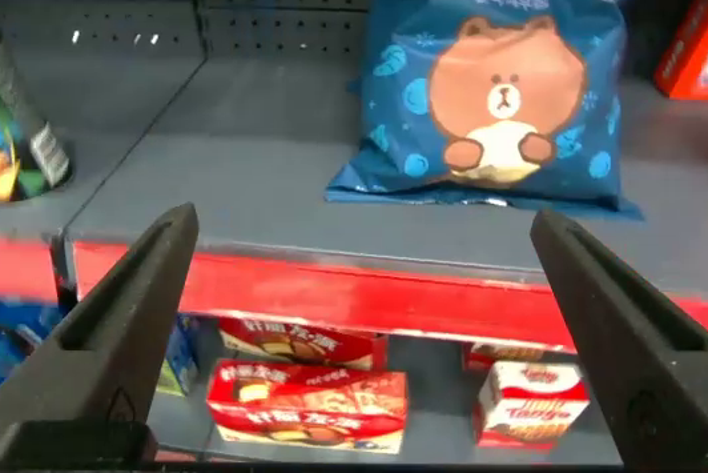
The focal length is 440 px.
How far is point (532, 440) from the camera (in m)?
0.532
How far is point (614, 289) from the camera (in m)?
0.089
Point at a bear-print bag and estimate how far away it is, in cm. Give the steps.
Location: (486, 101)
Edge pixels: (360, 91), (619, 106)
Size in pixels = √((619 − 360)² + (106 − 91)²) = 259 px
Actual size ≈ 15.5 cm
Depth = focal length × actual size / size in pixels = 440 × 15.5 / 259 = 26.3 cm
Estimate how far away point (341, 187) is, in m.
0.306
